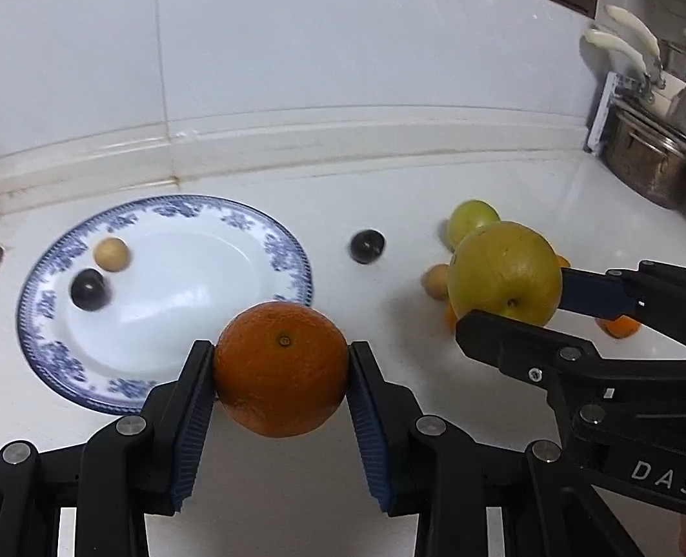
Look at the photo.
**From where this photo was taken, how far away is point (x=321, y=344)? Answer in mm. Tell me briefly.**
From where the picture was taken, point (x=321, y=344) is about 105 mm away.

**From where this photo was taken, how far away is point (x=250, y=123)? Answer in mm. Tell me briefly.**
From where the picture was taken, point (x=250, y=123) is about 393 mm away.

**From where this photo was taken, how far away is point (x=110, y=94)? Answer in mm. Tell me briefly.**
From where the picture was taken, point (x=110, y=94) is about 307 mm away.

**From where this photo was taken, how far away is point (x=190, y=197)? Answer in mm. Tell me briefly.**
From where the picture was taken, point (x=190, y=197) is about 341 mm away.

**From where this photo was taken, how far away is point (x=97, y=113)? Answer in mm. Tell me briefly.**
From where the picture was taken, point (x=97, y=113) is about 313 mm away.

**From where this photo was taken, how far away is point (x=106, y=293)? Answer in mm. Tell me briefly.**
From where the picture was taken, point (x=106, y=293) is about 257 mm away.

